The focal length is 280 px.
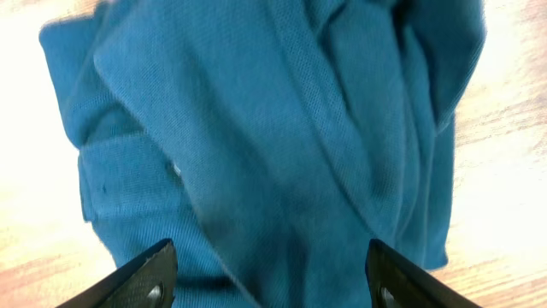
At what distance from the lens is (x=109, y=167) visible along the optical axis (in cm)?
12.6

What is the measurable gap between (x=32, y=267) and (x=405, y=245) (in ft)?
0.88

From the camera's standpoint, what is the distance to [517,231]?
0.22m

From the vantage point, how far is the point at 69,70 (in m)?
0.13

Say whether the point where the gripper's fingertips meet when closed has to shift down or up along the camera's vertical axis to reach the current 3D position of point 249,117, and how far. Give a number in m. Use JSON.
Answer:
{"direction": "up", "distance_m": 0.051}

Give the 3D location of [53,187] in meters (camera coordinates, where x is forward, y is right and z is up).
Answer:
(0.191, -0.154, -0.023)

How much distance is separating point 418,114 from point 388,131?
0.107 ft

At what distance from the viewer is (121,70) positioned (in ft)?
0.37

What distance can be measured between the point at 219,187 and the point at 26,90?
0.15 metres

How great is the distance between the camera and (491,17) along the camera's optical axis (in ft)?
0.58

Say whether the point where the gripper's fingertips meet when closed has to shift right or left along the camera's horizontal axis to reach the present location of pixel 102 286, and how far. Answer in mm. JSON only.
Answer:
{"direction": "left", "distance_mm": 38}

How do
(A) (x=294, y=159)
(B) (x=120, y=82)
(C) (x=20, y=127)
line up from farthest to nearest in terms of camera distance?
(C) (x=20, y=127), (A) (x=294, y=159), (B) (x=120, y=82)

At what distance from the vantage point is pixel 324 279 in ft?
0.48

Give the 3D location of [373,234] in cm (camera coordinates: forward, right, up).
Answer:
(15.1, 5.5, -4.4)

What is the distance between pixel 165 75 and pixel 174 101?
0.036 ft

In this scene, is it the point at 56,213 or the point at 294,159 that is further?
the point at 56,213

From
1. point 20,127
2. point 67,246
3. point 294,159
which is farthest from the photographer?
point 67,246

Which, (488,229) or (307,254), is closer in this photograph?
(307,254)

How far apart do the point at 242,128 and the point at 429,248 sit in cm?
16.4

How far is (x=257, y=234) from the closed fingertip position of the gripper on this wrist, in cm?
4.1

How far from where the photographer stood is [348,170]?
0.14 m

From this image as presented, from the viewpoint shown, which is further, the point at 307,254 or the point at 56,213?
the point at 56,213

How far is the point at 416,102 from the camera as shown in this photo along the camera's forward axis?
0.16 m

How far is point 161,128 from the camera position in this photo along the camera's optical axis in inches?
4.67

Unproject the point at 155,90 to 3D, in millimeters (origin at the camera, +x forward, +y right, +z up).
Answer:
(115, -50, 27)

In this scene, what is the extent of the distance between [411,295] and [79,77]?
0.516 ft

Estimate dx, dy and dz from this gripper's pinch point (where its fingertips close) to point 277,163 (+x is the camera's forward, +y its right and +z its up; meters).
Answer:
(0.042, 0.003, 0.029)
